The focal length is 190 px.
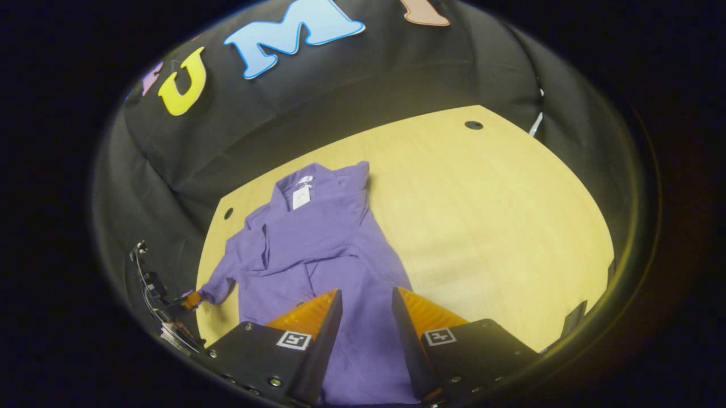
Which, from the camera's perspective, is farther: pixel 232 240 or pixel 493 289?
pixel 232 240

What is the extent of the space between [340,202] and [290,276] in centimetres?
18.2

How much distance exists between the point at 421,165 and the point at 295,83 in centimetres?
43.9

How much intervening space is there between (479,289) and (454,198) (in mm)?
185

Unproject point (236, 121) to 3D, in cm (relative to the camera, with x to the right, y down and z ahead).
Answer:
(-42.2, -32.6, 42.5)

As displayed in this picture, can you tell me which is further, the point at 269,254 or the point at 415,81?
the point at 415,81

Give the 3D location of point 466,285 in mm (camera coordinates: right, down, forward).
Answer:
(142, 122, 204)

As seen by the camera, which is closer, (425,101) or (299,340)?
(299,340)

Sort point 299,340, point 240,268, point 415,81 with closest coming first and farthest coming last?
point 299,340 → point 240,268 → point 415,81

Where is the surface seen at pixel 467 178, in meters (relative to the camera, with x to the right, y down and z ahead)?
(0.205, -0.067, 0.318)

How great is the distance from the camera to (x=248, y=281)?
0.310 meters

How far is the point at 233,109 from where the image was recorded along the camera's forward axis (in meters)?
0.387

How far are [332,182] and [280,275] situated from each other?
0.824 feet

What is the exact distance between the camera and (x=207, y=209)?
73.5 centimetres

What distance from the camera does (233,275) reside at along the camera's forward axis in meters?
0.328

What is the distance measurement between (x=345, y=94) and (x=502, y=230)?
54.8 centimetres

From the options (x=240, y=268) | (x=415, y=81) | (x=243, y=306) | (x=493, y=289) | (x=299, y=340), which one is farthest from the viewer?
(x=415, y=81)

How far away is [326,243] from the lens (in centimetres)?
30.1

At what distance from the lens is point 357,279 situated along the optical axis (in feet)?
0.811

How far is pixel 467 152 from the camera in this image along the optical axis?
0.364 m

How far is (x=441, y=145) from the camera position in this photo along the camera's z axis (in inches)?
15.90

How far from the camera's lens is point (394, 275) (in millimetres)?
237

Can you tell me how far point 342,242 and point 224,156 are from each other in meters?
0.624
